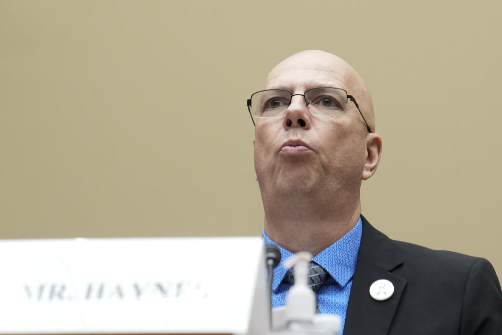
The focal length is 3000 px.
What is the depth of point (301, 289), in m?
2.617
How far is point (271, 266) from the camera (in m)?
3.022
